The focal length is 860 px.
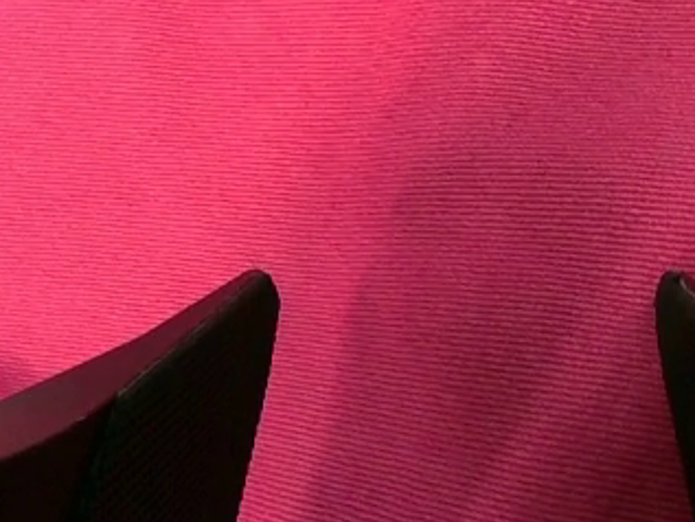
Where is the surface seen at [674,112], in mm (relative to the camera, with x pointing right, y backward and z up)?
(58, -146, 26)

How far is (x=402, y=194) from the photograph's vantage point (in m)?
0.169

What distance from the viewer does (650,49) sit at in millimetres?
151

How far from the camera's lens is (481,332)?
0.155 metres

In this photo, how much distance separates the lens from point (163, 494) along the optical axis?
0.105m

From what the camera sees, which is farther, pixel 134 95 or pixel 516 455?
pixel 134 95

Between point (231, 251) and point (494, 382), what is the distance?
68 millimetres

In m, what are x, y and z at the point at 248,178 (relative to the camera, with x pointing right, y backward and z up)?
(-0.021, -0.190, 0.018)

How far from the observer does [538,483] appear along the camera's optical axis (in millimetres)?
145

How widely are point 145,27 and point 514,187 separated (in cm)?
9.6

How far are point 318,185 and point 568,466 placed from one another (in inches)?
2.98

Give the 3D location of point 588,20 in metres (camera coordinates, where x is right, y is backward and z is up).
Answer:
(0.046, -0.158, 0.046)

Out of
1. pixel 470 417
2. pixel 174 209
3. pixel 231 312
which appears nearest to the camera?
pixel 231 312

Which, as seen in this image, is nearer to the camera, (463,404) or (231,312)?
(231,312)

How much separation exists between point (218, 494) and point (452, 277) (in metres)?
0.058

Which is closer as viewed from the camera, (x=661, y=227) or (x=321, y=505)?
(x=661, y=227)

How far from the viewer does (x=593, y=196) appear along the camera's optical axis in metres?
0.149

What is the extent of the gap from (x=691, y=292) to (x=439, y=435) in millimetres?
52

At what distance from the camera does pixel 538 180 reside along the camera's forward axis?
0.154m

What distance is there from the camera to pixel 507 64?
16.2 cm

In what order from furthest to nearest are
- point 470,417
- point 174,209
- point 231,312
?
point 174,209, point 470,417, point 231,312

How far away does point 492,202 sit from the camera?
15.8cm

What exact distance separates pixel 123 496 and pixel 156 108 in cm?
12.2
